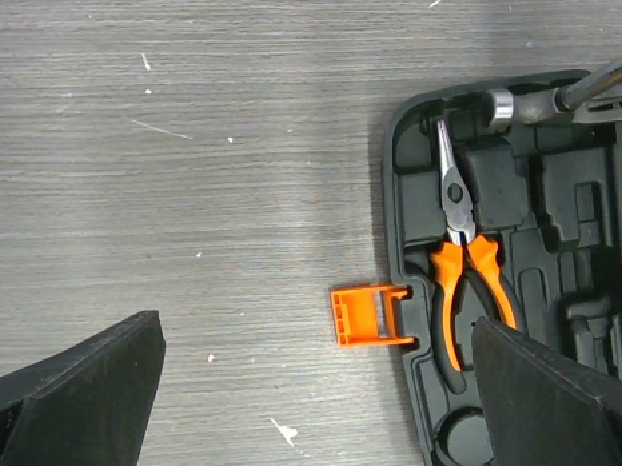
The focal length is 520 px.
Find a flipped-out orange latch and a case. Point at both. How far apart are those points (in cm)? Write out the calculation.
Flipped-out orange latch: pixel (358, 317), depth ≈ 32.6 cm
Case: pixel (619, 223), depth ≈ 30.8 cm
Difference across the image ≈ 16.5 cm
Depth difference = 32.6 - 30.8 = 1.8 cm
Straight-line distance = √(difference across the image² + depth difference²) = √(16.5² + 1.8²) = 16.6 cm
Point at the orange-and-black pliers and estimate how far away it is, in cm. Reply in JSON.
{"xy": [465, 243], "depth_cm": 31.1}
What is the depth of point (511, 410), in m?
0.118
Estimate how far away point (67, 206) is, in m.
0.313
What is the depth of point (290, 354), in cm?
33.2
